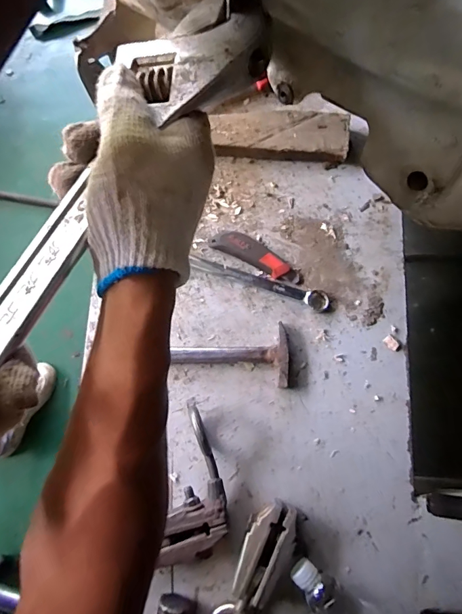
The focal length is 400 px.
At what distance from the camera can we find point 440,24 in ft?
0.729

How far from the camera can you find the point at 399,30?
236 mm

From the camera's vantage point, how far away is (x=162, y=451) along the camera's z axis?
246 mm

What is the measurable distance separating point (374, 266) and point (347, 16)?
1.434 feet

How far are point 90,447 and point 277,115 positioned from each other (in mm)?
618

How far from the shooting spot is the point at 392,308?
623 millimetres

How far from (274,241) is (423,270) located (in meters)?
0.761

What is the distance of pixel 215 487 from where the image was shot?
1.701ft

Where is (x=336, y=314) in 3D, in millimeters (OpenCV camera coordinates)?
(164, 13, 624)

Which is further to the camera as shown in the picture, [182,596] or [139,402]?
[182,596]

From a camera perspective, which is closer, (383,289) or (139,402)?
(139,402)

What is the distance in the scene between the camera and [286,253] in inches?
25.57

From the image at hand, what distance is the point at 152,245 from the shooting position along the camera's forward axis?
219 millimetres

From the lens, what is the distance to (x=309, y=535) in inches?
20.89

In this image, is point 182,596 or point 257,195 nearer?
point 182,596

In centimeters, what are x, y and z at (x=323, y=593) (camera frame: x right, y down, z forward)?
(11.7, 36.4, 48.2)

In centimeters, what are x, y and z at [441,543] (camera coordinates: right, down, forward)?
(29.8, 33.7, 54.7)

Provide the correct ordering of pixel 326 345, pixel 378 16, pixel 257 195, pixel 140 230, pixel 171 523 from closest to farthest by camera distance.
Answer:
pixel 140 230 → pixel 378 16 → pixel 171 523 → pixel 326 345 → pixel 257 195

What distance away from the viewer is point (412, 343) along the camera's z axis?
118.8 cm

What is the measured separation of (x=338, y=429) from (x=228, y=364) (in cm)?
18.6

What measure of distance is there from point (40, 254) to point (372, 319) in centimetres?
50.6

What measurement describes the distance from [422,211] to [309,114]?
0.459 m

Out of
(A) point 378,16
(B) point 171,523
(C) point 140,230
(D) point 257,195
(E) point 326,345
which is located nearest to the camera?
(C) point 140,230
